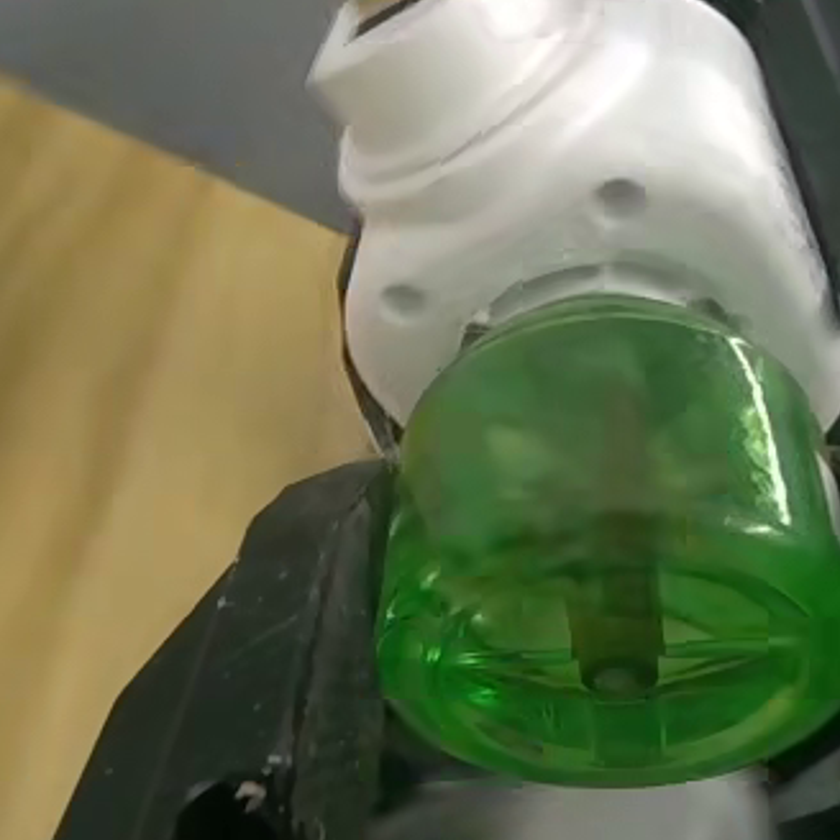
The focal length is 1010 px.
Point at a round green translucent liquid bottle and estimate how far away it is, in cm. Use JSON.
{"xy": [621, 597], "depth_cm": 8.2}
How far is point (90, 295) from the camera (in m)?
0.448
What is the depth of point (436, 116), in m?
0.098
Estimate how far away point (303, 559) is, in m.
0.077
